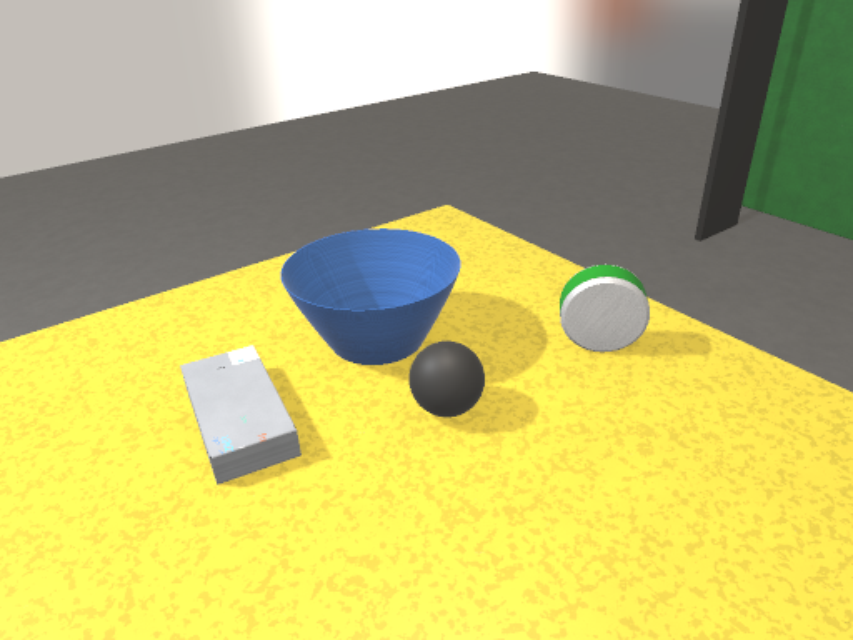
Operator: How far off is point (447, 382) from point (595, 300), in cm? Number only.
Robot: 18.2
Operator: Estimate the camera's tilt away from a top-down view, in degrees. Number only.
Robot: 59
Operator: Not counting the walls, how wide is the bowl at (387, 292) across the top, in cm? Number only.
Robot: 17.5
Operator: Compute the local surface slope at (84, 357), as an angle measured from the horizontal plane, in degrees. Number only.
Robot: 0
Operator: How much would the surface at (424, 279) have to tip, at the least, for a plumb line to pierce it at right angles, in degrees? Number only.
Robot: 64
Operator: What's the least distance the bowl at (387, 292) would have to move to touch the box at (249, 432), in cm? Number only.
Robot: 5.7
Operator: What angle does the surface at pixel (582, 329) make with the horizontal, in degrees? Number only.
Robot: 90
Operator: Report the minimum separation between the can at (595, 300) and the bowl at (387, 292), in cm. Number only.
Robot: 10.6
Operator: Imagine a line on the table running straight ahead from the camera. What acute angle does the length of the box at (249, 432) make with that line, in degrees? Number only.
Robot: 26
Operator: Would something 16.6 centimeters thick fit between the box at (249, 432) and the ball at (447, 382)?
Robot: No.
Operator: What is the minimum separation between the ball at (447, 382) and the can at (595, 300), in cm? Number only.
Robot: 11.2
